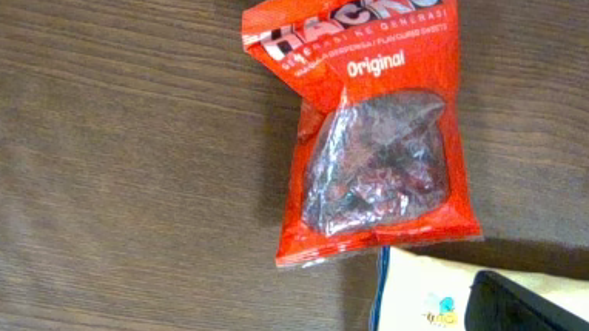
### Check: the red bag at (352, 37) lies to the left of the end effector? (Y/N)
N

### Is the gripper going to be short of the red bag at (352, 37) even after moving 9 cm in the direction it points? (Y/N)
Y

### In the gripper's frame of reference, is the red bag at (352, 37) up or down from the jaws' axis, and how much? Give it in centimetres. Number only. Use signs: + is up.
+0.9

